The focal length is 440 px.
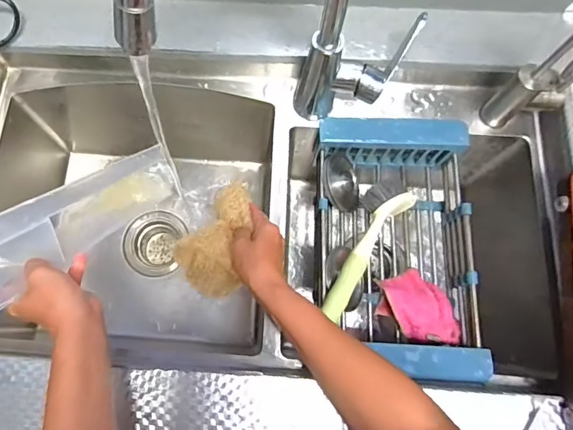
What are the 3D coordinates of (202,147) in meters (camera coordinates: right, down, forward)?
(-0.149, -0.116, 0.741)

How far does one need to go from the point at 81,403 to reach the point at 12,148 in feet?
1.590

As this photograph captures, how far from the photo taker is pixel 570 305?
498 mm

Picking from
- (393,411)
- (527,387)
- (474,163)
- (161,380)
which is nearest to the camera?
(393,411)

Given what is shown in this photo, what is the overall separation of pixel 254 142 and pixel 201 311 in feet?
0.969

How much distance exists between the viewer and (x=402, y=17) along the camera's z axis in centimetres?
57.2

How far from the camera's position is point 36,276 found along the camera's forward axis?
1.223 feet

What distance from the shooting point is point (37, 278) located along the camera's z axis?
373 millimetres

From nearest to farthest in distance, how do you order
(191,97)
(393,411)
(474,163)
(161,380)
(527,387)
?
(393,411) < (161,380) < (527,387) < (191,97) < (474,163)

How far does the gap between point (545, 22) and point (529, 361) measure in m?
0.468

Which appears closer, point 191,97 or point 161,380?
point 161,380

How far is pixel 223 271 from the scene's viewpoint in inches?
19.47

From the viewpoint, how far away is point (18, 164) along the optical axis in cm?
66.4

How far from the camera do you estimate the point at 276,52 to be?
0.574 m

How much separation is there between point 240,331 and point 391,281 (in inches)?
10.17

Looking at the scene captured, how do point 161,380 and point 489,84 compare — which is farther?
point 489,84

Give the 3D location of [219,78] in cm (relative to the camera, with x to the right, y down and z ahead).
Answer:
(-10.1, -19.8, 62.3)

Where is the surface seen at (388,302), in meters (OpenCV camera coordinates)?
(0.129, 0.116, 0.599)

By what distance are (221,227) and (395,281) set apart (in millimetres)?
258

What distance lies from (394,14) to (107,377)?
53.2 centimetres

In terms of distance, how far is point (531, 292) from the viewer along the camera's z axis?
700 mm

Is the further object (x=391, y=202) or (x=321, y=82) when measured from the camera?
(x=391, y=202)

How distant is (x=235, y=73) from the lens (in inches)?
24.46
